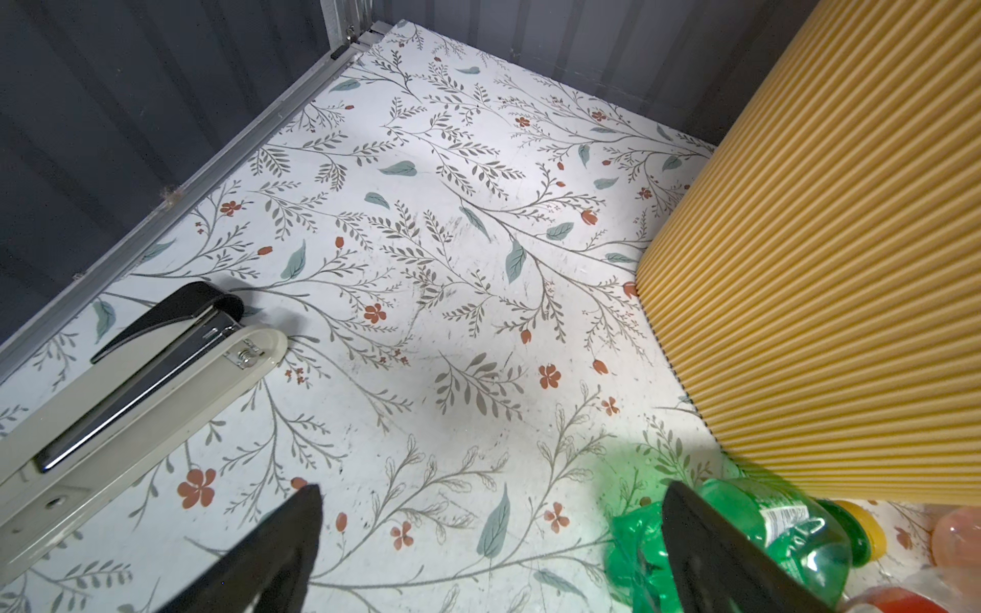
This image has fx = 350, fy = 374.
- If the stapler at column 133, row 371 had been mistakenly moved to exactly where the all-green bottle at column 770, row 525 is, which way would it need to go back in the image, left or right?
- left
- Sweeping a vertical line from the image's left edge toward its right, would it reach the all-green bottle at column 770, row 525 before the stapler at column 133, row 371?
- no
